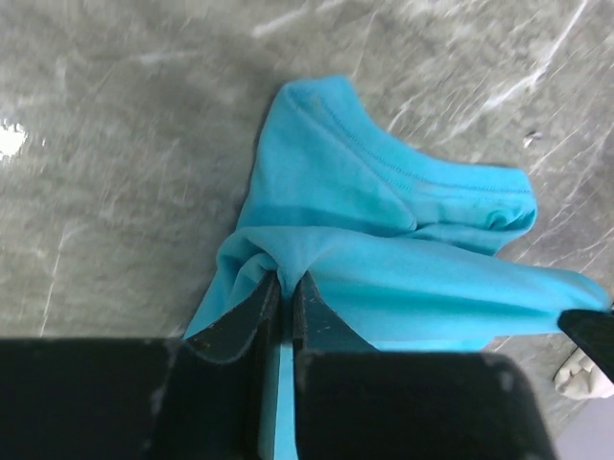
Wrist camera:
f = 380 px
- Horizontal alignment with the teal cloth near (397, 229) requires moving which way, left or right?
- Right
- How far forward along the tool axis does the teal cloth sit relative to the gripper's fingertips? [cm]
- 5.7cm
